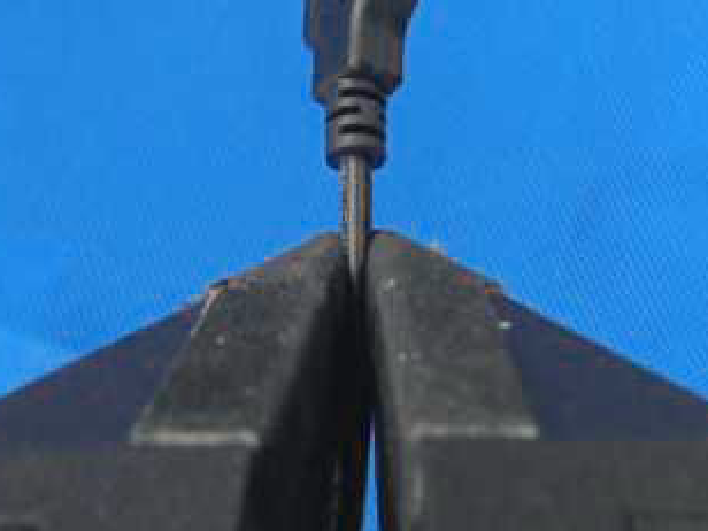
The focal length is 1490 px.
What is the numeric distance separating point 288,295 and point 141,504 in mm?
45

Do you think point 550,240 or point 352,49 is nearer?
point 352,49

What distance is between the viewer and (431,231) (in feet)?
0.878

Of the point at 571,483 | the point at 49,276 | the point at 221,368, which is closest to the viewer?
the point at 571,483

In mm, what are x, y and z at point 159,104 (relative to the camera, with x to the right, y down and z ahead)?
(-36, -30, 275)

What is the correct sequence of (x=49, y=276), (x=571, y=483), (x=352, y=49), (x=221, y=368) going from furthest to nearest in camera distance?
1. (x=49, y=276)
2. (x=352, y=49)
3. (x=221, y=368)
4. (x=571, y=483)

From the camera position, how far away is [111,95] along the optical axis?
0.905 feet

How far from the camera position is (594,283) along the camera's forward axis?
265 mm

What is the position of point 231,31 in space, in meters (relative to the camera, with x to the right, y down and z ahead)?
(-0.023, -0.044, 0.282)

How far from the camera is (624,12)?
285mm

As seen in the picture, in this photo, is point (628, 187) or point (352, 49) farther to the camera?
point (628, 187)

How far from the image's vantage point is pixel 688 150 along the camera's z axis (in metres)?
0.274

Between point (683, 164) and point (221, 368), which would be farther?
point (683, 164)

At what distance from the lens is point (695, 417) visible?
0.101 metres

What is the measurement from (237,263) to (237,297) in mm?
134

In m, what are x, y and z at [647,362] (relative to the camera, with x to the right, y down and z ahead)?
(0.051, 0.017, 0.260)

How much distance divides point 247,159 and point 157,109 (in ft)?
0.065

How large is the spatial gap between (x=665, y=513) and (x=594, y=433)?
12 mm

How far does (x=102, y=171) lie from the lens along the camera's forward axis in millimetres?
270

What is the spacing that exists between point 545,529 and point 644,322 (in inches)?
7.17

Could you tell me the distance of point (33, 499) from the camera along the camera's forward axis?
9.0 centimetres

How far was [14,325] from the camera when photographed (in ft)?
0.848

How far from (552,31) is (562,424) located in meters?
0.194
